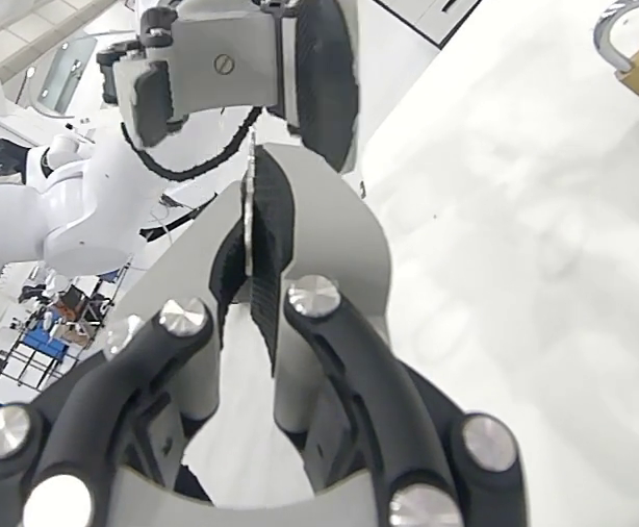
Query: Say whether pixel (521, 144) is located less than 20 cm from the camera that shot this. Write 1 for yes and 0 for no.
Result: 0
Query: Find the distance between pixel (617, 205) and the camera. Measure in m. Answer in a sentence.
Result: The distance from the camera to pixel (617, 205) is 0.273 m.
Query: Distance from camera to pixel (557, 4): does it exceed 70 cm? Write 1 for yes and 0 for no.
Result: 0
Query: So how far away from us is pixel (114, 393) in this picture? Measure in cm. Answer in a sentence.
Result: The range from the camera to pixel (114, 393) is 7.1 cm.
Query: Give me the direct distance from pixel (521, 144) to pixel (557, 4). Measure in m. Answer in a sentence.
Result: Measured in 3D, the distance from pixel (521, 144) to pixel (557, 4) is 0.127 m.
